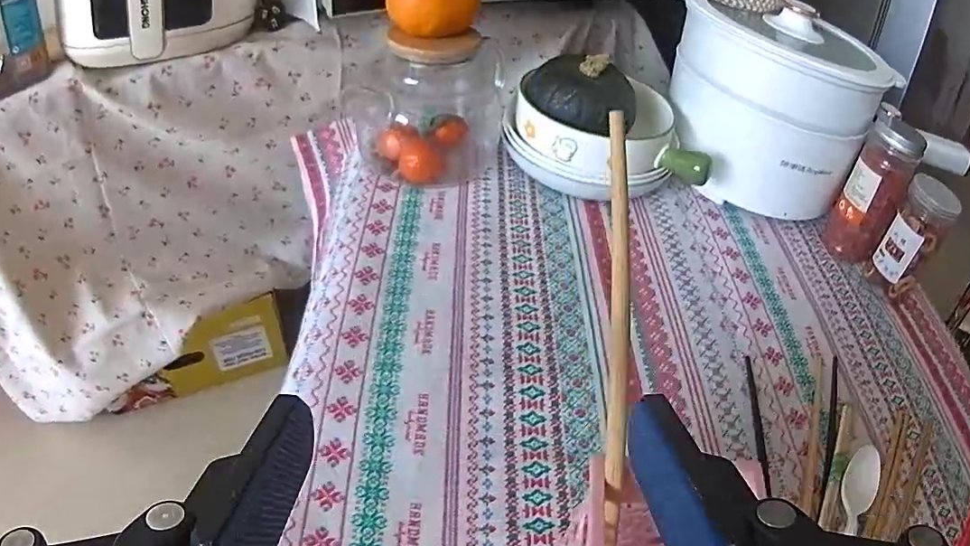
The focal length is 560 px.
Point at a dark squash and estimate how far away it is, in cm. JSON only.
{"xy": [578, 88], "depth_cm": 46.3}
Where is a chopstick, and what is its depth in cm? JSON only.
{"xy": [763, 459], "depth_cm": 31.1}
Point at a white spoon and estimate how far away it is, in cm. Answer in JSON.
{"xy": [863, 471], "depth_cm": 29.9}
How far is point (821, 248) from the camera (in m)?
0.491
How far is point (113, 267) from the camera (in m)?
0.545
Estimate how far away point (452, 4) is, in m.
0.427
